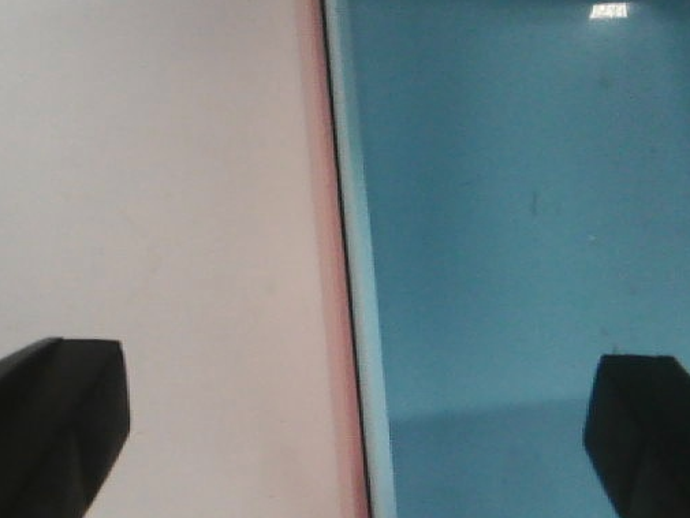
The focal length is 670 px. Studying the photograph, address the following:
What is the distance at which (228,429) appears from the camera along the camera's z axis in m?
0.272

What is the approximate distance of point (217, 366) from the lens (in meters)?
0.273

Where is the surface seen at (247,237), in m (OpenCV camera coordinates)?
(-0.040, -0.009, 0.281)

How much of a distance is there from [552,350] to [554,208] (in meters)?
0.064

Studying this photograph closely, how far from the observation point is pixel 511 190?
306 mm

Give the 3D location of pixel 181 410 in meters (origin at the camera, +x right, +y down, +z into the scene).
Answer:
(-0.065, 0.060, 0.269)

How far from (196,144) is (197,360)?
0.088 metres

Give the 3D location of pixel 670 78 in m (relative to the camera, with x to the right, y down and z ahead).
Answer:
(0.154, -0.086, 0.320)

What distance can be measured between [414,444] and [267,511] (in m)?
0.066

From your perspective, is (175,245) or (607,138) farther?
(607,138)

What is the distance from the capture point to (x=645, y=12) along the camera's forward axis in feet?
1.054

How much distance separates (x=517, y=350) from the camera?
29.9 centimetres

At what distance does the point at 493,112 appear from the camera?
308 millimetres

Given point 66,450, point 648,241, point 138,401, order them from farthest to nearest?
point 648,241, point 138,401, point 66,450

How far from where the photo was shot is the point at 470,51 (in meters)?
0.309

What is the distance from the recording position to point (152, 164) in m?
0.275

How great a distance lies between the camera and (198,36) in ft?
0.933

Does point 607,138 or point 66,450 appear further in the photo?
point 607,138

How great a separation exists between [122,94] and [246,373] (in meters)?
0.124

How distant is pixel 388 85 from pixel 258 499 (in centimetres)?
18.5

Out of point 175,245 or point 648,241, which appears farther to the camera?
point 648,241

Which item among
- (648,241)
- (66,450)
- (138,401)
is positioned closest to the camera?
(66,450)

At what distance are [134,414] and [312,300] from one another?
0.272 feet
